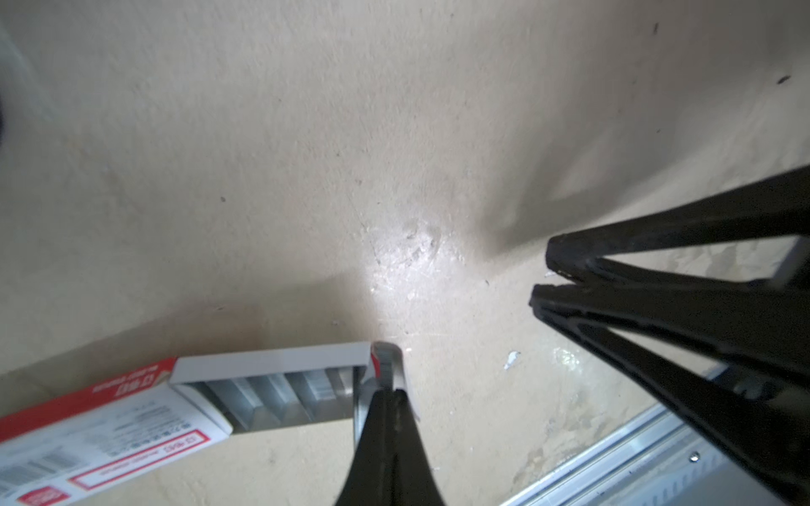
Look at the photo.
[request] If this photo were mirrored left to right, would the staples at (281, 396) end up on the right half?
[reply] yes
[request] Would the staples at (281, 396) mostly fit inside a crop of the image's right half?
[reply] no
